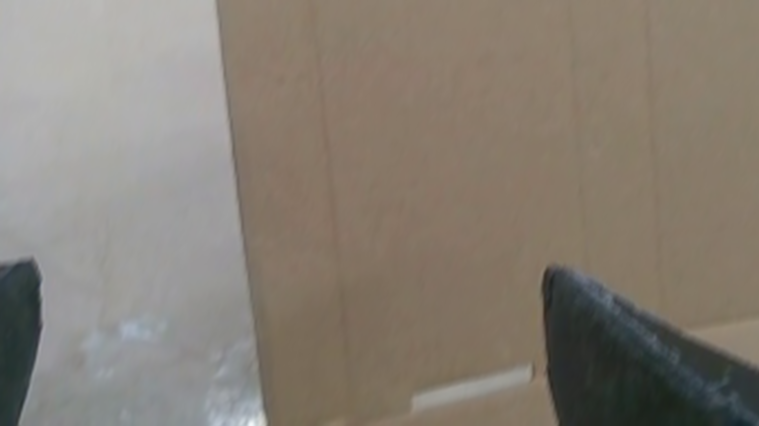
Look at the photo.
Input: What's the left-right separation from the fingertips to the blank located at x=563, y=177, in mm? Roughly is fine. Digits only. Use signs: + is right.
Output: 74
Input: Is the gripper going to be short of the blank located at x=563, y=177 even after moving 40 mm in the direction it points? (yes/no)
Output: yes
